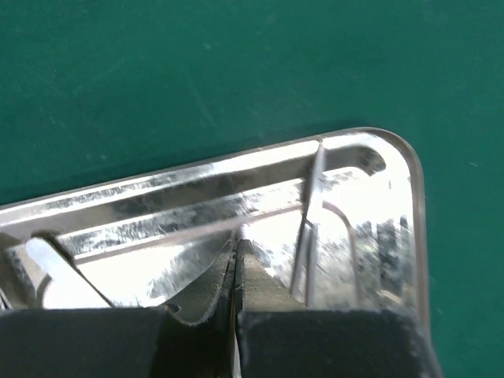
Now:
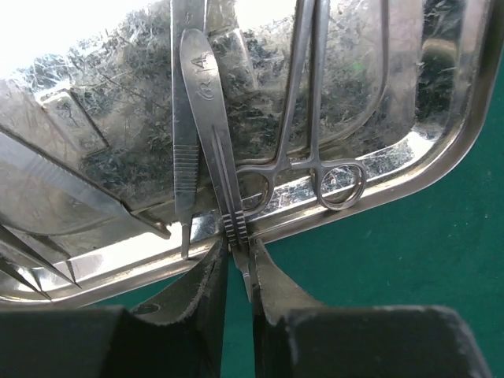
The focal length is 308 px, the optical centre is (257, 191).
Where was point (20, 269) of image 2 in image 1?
out of view
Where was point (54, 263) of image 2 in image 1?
out of view
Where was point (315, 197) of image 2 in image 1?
hidden
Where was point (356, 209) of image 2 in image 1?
hidden
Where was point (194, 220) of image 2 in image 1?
hidden
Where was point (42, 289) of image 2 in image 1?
out of view
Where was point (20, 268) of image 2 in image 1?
out of view
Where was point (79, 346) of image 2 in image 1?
on the gripper
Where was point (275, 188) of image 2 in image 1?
hidden
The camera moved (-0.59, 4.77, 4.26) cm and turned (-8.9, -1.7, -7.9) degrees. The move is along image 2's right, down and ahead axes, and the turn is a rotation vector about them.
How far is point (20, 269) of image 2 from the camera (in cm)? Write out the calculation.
Match in image 1: out of view, so can't triangulate
Depth by eye ≈ 15.6 cm
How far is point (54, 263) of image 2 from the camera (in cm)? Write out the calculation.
Match in image 1: out of view, so can't triangulate
Depth by eye ≈ 15.8 cm
